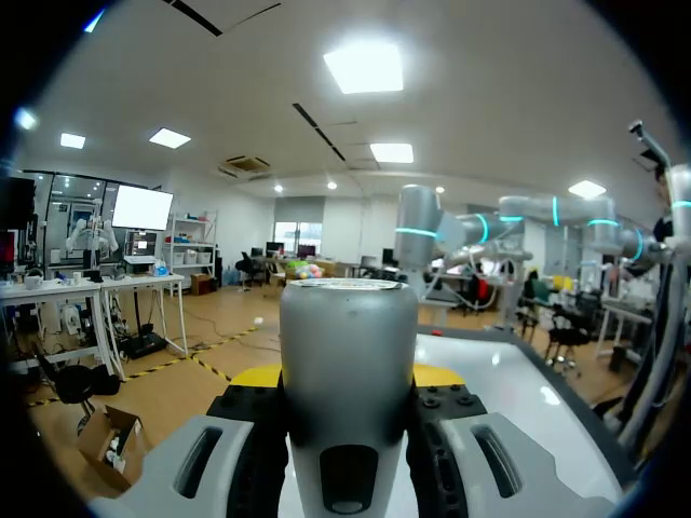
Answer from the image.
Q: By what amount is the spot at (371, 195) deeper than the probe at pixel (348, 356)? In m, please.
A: Approximately 5.29m.
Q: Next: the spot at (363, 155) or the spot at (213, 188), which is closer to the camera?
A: Going with the spot at (363, 155).
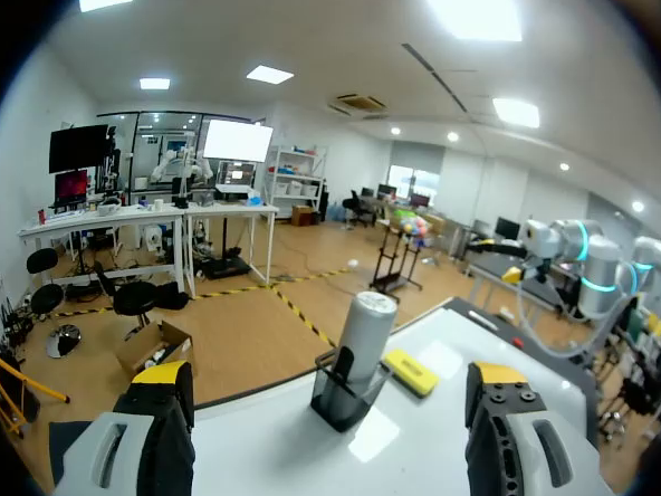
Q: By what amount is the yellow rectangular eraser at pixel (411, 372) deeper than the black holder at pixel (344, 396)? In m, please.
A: Approximately 0.12m.
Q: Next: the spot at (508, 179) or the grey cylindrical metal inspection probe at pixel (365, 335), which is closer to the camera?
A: Going with the grey cylindrical metal inspection probe at pixel (365, 335).
